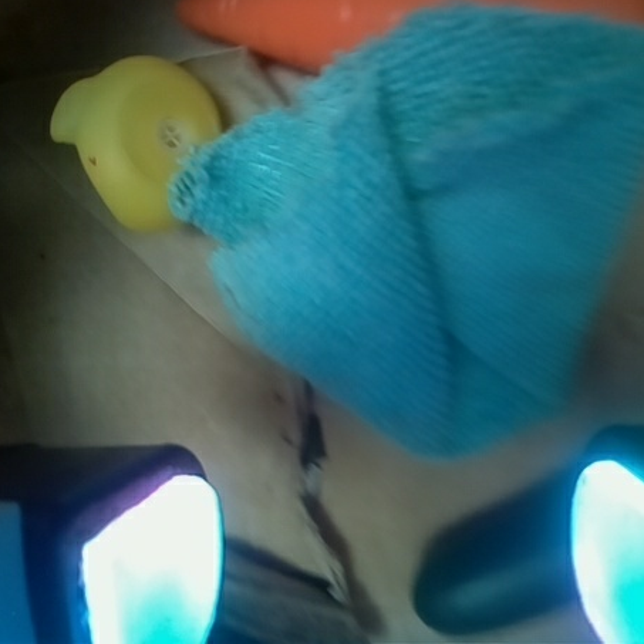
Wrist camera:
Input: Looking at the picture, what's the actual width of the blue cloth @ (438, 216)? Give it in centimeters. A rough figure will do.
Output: 7 centimeters.
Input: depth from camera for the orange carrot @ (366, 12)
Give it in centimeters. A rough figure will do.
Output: 8 centimeters.
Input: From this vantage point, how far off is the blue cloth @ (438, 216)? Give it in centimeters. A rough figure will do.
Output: 9 centimeters.
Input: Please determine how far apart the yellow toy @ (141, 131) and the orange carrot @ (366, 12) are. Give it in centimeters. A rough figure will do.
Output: 5 centimeters.
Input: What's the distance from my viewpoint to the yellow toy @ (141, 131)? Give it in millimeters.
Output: 83 millimeters.
